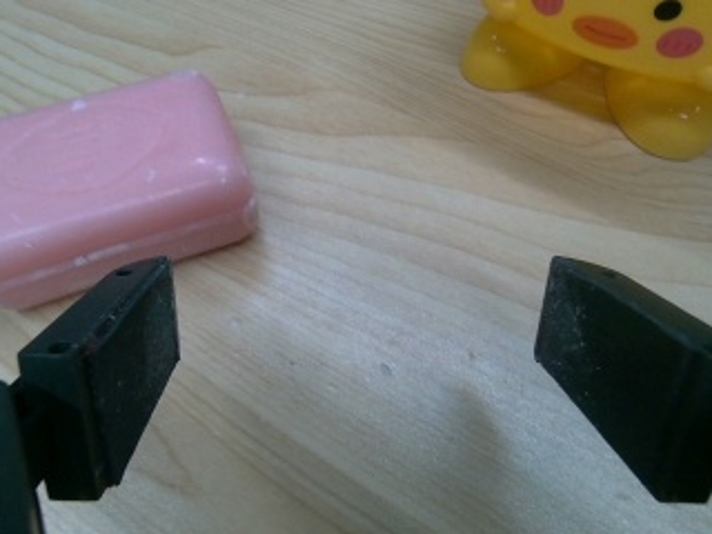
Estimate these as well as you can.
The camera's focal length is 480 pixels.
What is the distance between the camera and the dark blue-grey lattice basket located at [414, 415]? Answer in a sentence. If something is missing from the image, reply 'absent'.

absent

So how far is point [537, 92] from the soap located at [92, 185]? Tell me briefly. If something is missing from the image, reply 'absent'.

Approximately 15.3 centimetres.

